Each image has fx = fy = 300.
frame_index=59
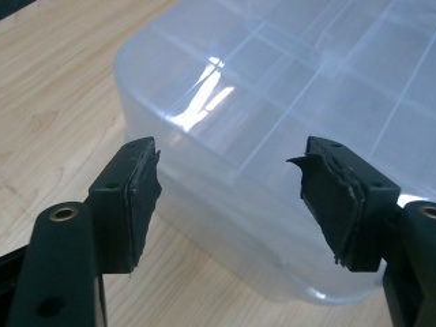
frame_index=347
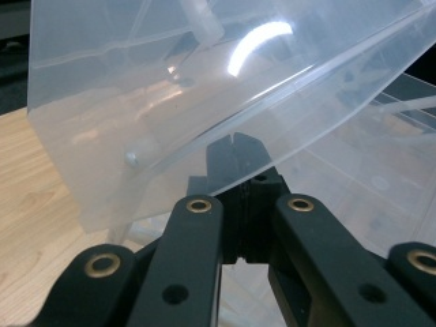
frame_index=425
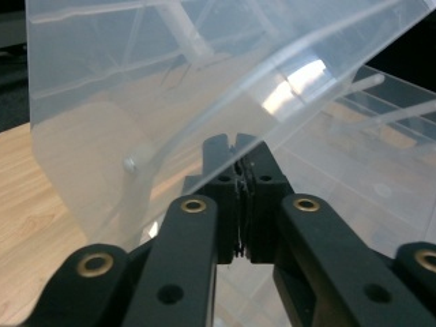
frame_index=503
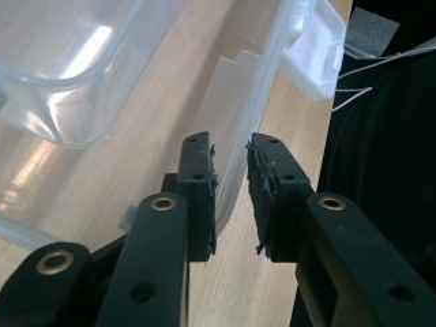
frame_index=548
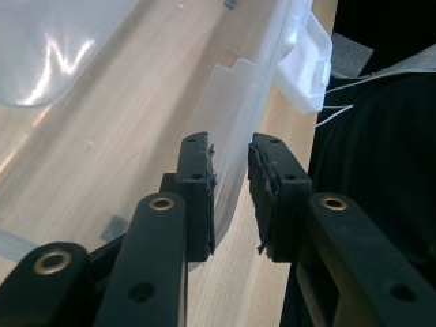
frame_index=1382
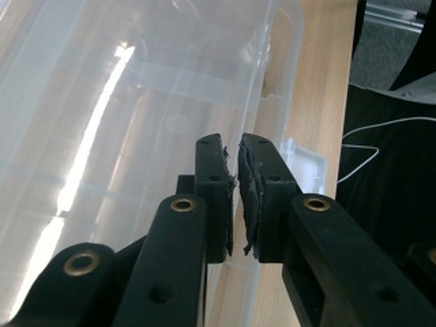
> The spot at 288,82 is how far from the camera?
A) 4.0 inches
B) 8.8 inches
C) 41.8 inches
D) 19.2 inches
B
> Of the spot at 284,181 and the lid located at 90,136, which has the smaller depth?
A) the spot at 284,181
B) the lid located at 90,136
A
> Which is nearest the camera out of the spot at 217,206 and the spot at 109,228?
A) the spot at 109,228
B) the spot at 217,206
B
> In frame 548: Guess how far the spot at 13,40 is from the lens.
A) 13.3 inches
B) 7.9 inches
B
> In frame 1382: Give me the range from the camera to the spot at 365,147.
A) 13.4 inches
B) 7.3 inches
A
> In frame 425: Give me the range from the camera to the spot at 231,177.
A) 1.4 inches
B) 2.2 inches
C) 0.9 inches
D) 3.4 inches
D
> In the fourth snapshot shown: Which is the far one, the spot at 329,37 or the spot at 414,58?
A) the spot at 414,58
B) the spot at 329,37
A
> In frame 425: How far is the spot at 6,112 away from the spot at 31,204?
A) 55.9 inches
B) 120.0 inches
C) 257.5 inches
A
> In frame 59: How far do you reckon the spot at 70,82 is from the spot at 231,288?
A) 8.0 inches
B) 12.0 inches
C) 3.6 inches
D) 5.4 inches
B
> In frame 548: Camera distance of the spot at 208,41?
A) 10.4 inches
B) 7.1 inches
A
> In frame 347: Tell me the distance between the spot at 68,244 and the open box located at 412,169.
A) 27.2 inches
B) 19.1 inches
B
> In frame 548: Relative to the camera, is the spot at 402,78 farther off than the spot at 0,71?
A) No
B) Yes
B
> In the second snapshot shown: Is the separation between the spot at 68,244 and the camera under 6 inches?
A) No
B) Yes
A
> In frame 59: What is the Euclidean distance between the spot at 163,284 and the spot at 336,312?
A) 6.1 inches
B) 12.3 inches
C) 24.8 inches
A
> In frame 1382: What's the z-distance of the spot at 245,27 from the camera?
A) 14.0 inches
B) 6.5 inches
A
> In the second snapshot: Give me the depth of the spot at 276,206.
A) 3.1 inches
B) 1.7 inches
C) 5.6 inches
A
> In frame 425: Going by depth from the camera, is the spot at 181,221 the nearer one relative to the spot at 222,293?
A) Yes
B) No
A
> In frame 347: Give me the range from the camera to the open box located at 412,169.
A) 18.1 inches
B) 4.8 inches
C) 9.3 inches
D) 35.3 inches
A
